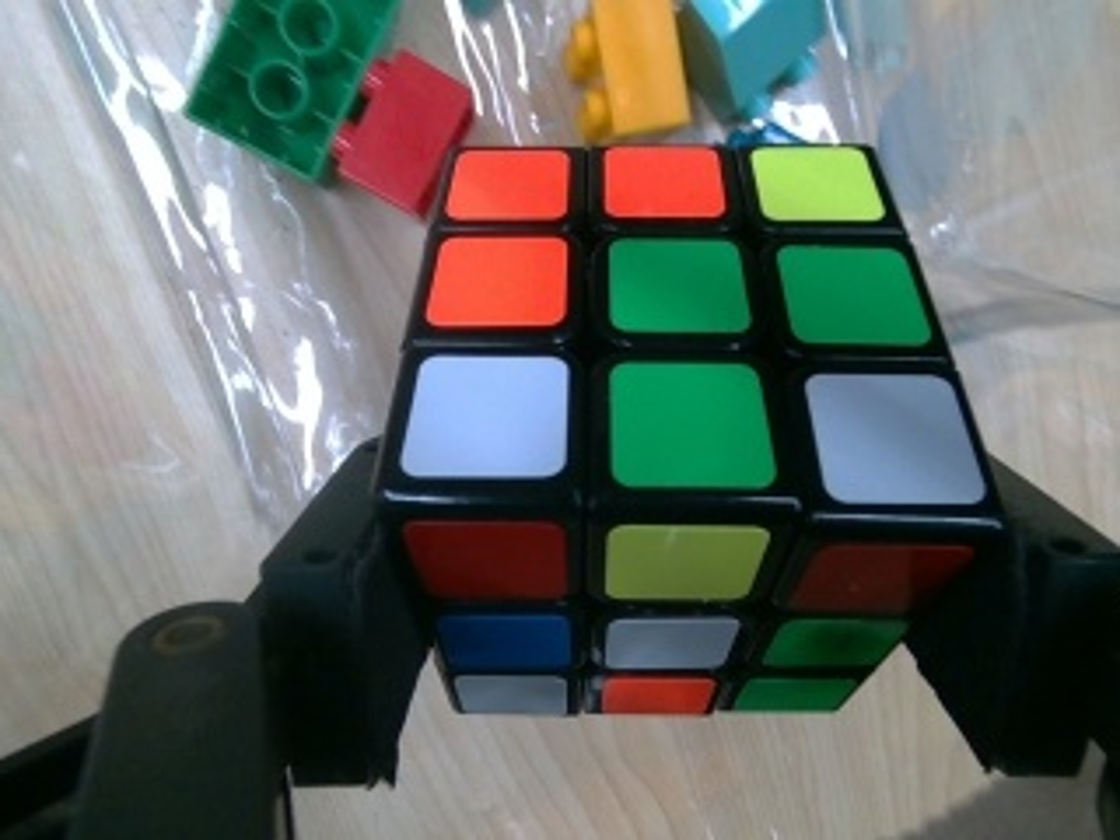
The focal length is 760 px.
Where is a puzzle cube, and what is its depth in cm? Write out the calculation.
Position in the image: (684, 491)
Endpoints: (386, 430), (974, 430)
Size in the image = 974 - 386 = 588 px
Physical size ≈ 5.8 cm
Depth = focal length · physical size / size in the image = 760 · 5.8 / 588 = 7.5 cm
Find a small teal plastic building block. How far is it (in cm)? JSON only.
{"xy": [747, 40], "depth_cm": 18.3}
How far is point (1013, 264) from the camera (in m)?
0.23
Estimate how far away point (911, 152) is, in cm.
22.3
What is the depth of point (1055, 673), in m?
0.07
